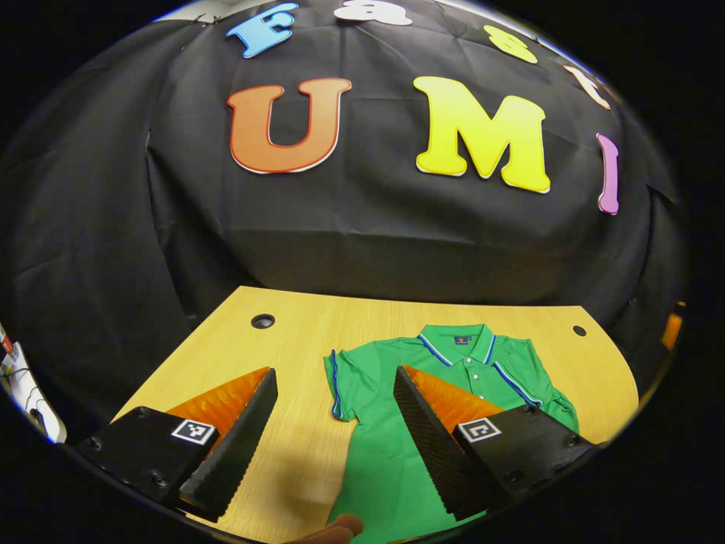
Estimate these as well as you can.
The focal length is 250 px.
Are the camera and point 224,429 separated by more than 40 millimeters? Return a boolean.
true
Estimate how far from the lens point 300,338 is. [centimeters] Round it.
44 centimeters
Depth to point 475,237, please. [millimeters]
497 millimeters
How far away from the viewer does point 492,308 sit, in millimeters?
555 millimeters
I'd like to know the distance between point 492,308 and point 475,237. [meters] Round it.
0.22 meters
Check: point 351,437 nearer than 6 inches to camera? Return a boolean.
false
